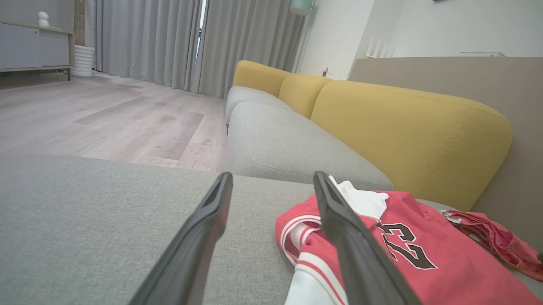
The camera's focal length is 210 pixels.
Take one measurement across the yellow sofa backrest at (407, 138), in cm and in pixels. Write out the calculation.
Physical size ≈ 39.7 cm
Opposite edges: (394, 186), (421, 91)
Size in pixels = sqrt((421 - 394)^2 + (186 - 91)^2) = 99 px
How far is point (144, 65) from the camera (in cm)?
296.7
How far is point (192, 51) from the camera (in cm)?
304.7
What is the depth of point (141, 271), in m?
0.182
